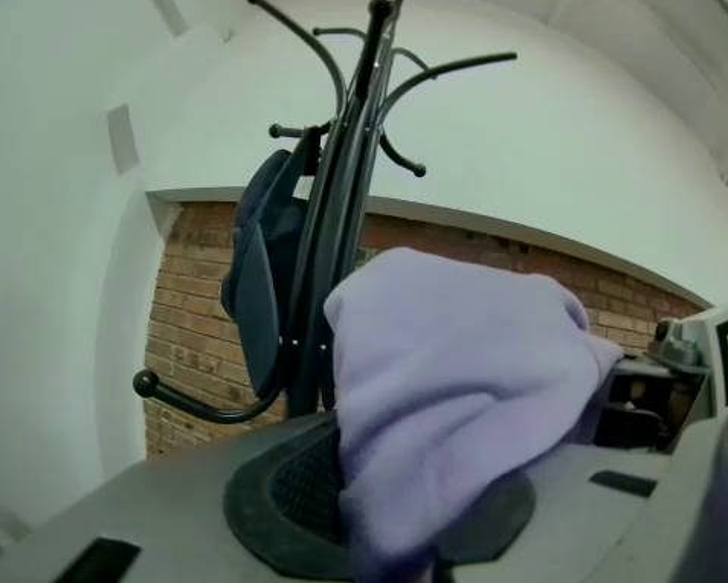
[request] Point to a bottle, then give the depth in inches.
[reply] no bottle in this image
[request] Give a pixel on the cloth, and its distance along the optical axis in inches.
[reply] (449,400), 2.9 inches
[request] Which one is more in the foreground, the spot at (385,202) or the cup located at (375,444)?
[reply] can't see any cup
